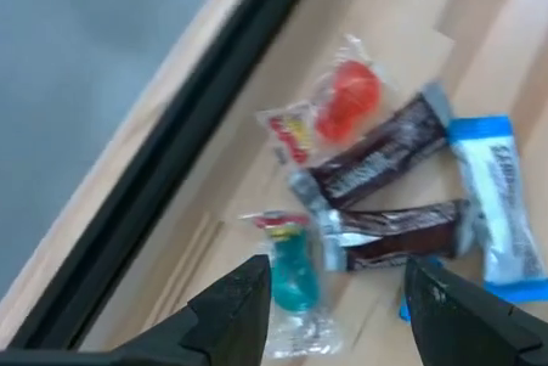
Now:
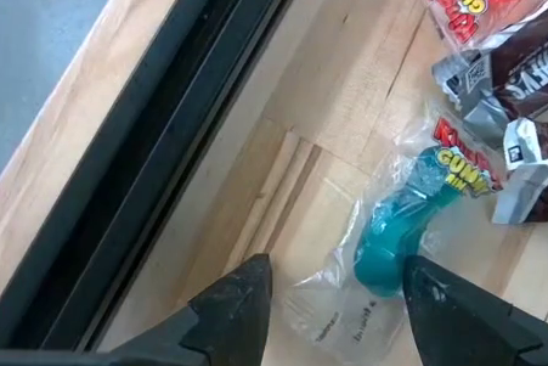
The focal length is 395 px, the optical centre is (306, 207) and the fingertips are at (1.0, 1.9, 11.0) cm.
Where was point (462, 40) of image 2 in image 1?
[300, 163]
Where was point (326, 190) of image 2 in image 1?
[223, 248]
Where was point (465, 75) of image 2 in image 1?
[301, 183]
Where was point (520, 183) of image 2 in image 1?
[333, 246]
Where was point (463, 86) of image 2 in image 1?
[304, 189]
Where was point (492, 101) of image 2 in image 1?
[321, 197]
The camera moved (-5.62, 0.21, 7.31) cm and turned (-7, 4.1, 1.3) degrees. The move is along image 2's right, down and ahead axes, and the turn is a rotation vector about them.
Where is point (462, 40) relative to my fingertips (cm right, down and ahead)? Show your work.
In image 1: (300, 163)
Lens distortion: small
Corrected for the turn = (300, 163) rotated by (7, -4.1, -1.3) degrees = (270, 113)
Shift in x = 270 − 462 = -192 px
Pixels from centre = 270 − 306 = -36 px
Depth = (focal length × move right − pixels from centre × move ahead) / shift = (395 × (-5.62) − (-36) × 7.31) / (-192) = (-2219.9 − (-263.16)) / (-192) = -1956.74 / (-192) = 10.2 cm
Right of the camera = (x − centre x) × depth / focal length = (462 − 306) × 10.2 / 395 = 4.0 cm
Down from the camera = (y − centre y) × depth / focal length = (40 − 207) × 10.2 / 395 = -4.3 cm
From the fingertips = (right, down, depth) − fingertips = (4.0, -4.3, 10.2) − (1.0, 1.9, 11.0) = (3.0, -6.2, -0.8) cm
Would the fingertips close on that exact spot? no
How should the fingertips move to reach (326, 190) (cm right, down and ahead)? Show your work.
In image 1: (223, 248)
Lens distortion: small
Corrected for the turn = (223, 248) rotated by (7, -4.1, -1.3) degrees = (194, 202)
Shift in x = 194 − 326 = -132 px
Pixels from centre = 194 − 306 = -112 px
Depth = (focal length × move right − pixels from centre × move ahead) / shift = (395 × (-5.62) − (-112) × 7.31) / (-132) = (-2219.9 − (-818.72)) / (-132) = -1401.18 / (-132) = 10.6 cm
Right of the camera = (x − centre x) × depth / focal length = (326 − 306) × 10.6 / 395 = 0.5 cm
Down from the camera = (y − centre y) × depth / focal length = (190 − 207) × 10.6 / 395 = -0.5 cm
From the fingertips = (right, down, depth) − fingertips = (0.5, -0.5, 10.6) − (1.0, 1.9, 11.0) = (-0.5, -2.4, -0.4) cm
Would the fingertips close on that exact spot? no
